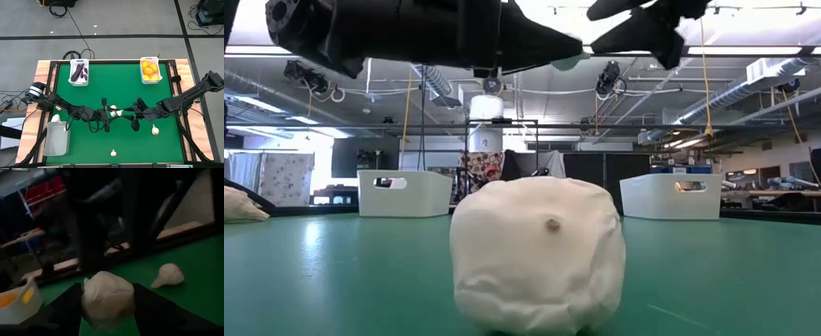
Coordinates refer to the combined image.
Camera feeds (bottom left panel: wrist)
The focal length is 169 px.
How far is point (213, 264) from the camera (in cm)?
37.3
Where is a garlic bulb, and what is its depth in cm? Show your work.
Pixel: (107, 297)
Edges: (108, 271), (108, 329)
Apparent size = 329 - 271 = 58 px
Actual size ≈ 3.5 cm
Depth = focal length * actual size / apparent size = 169 * 3.5 / 58 = 10.2 cm
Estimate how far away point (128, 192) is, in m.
0.121
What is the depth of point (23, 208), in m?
3.104
